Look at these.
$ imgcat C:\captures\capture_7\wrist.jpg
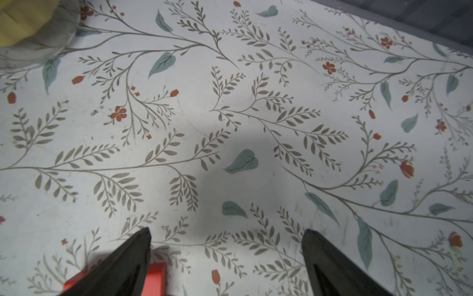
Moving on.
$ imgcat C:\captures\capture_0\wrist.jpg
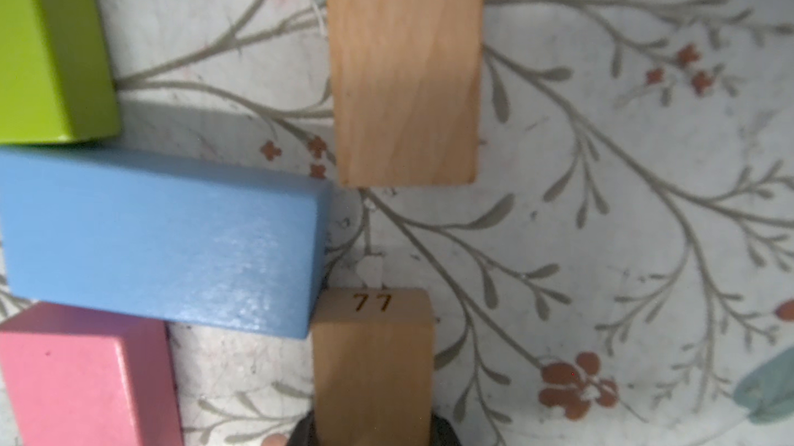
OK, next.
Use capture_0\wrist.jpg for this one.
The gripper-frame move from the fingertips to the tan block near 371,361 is 0.2cm to the left, 3.1cm up and 0.7cm back.
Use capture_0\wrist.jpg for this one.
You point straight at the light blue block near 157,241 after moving 4.2cm to the left and 5.5cm up.
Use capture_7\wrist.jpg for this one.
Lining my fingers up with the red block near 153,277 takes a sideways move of 5.2cm to the left.
